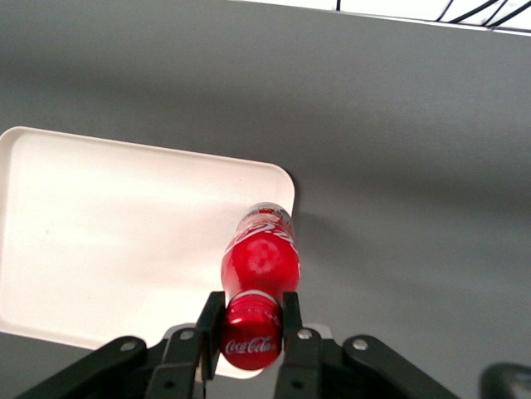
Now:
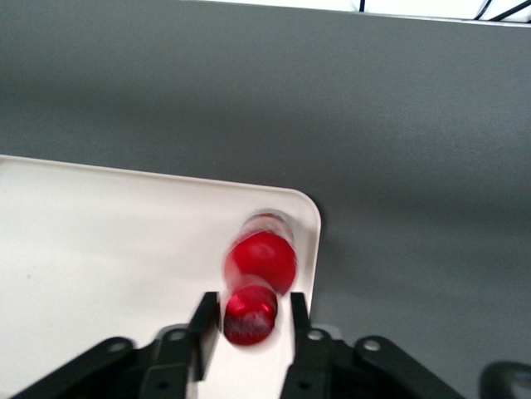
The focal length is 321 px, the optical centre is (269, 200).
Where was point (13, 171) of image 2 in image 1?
[33, 141]
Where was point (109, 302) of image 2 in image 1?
[114, 256]
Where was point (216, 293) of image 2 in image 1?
on the gripper
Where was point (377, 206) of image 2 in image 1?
[344, 181]
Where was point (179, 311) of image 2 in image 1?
[173, 265]
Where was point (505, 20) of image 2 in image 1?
[463, 22]
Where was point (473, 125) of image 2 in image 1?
[430, 114]
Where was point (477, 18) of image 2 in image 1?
[438, 20]
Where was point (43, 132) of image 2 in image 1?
[59, 108]
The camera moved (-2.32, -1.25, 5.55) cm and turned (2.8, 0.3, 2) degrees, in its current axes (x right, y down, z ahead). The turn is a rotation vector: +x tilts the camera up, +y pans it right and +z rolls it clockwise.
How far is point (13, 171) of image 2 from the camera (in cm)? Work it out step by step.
Same point in image 1: (33, 141)
Lens distortion: small
With the camera's turn undone = (33, 141) rotated by (-2.8, -0.3, -2) degrees = (30, 165)
Disparity in x = 30 - 13 = 17 px
Pixels from centre = 30 - 269 = -239 px
Depth = (focal length × move right - pixels from centre × move ahead) / disparity = (321 × (-2.32) - (-239) × 5.55) / 17 = (-744.72 - (-1326.45)) / 17 = 581.73 / 17 = 34.2 cm
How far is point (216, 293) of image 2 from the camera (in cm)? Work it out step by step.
Same point in image 1: it moves with the camera, so can't triangulate
Depth ≈ 14.9 cm
